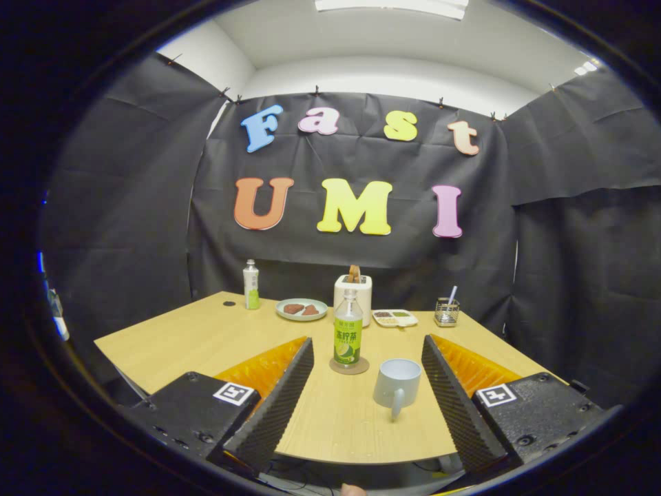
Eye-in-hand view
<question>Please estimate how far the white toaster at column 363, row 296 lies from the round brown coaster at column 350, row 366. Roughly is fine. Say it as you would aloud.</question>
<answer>two hundred ninety-six millimetres</answer>
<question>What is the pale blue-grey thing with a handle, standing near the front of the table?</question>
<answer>It is a mug.</answer>
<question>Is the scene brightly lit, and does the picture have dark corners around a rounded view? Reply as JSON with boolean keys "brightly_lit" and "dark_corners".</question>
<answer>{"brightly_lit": true, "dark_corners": true}</answer>
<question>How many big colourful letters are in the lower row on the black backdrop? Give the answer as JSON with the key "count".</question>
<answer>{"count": 3}</answer>
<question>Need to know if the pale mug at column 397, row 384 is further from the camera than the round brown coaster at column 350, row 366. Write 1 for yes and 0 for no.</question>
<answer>0</answer>
